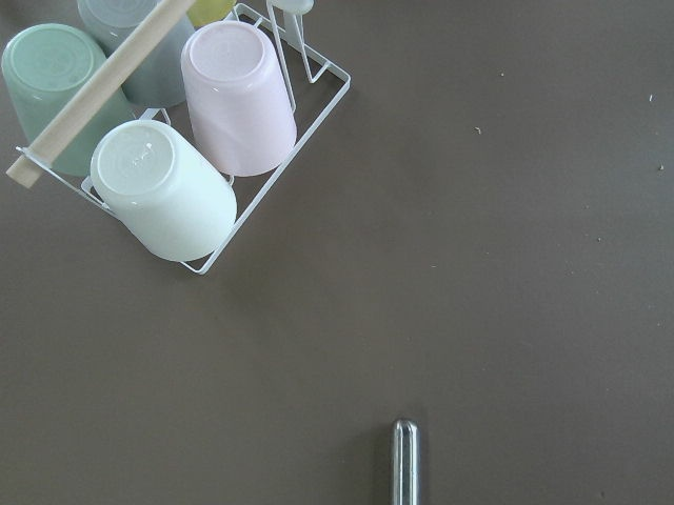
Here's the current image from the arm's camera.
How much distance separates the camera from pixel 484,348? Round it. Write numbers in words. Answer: Forty-three centimetres
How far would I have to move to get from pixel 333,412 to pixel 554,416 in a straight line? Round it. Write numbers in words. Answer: Nineteen centimetres
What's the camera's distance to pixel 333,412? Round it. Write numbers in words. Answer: Forty-one centimetres
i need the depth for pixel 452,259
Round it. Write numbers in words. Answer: Forty-four centimetres
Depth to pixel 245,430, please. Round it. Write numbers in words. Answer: Forty-one centimetres
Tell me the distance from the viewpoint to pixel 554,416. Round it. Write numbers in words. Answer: Forty-two centimetres
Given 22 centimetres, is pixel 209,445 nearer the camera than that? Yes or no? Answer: No
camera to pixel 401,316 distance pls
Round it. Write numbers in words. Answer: Forty-three centimetres
